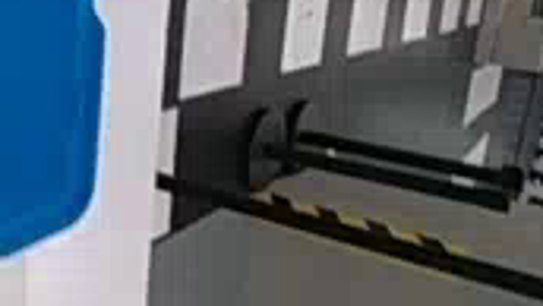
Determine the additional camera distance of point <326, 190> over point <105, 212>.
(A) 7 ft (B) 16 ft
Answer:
A
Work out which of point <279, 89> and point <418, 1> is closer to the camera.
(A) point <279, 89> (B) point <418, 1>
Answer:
A
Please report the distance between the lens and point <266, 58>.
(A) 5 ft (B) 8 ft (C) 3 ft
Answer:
B
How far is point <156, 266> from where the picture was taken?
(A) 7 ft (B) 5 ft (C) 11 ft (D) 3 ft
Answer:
A
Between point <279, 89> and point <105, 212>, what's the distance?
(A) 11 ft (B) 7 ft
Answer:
B
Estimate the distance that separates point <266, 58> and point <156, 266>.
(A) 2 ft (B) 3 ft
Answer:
B
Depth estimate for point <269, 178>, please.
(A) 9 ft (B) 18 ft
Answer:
A
